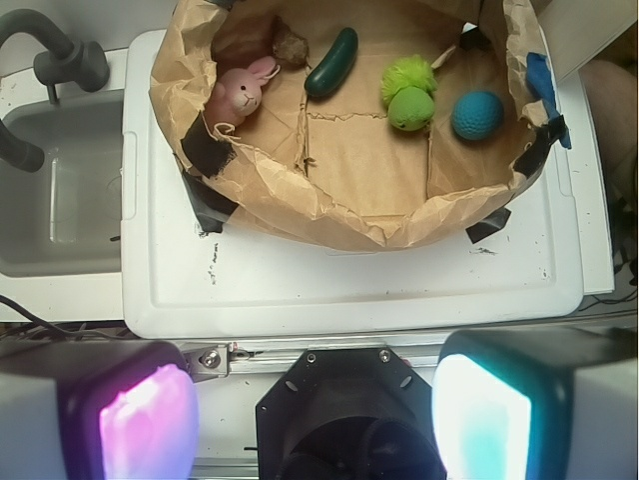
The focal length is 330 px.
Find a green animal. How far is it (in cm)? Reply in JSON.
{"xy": [408, 92], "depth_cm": 26.0}
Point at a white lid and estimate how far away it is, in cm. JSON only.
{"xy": [349, 290], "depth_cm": 29.5}
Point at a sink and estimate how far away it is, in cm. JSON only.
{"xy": [55, 191], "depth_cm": 36.9}
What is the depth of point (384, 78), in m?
0.273
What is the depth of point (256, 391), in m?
0.298
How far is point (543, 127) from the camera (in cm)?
17.0
